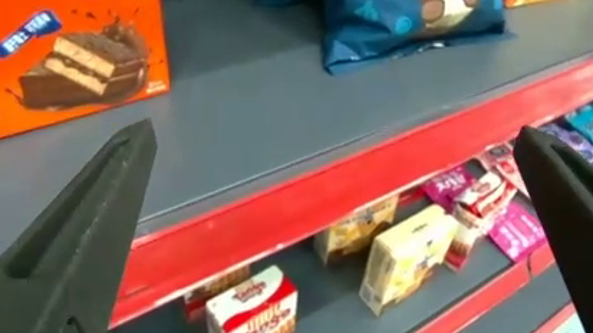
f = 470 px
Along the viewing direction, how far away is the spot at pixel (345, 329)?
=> 677 millimeters.
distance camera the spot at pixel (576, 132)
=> 1000 millimeters.
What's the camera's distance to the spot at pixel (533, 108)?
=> 427 millimeters.
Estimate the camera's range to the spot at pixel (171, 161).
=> 303 millimeters.
